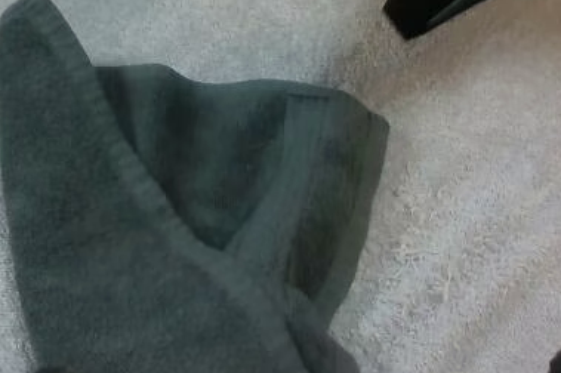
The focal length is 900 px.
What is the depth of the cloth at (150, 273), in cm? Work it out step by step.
True size ≈ 16.2 cm
Edges: (13, 258), (343, 294)
Apparent size = √((343 - 13)² + (294 - 258)²) = 332 px
Distance from the camera = focal length × true size / apparent size = 900 × 16.2 / 332 = 43.9 cm
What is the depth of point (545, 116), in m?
0.569
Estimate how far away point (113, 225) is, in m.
0.439
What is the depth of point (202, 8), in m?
0.552
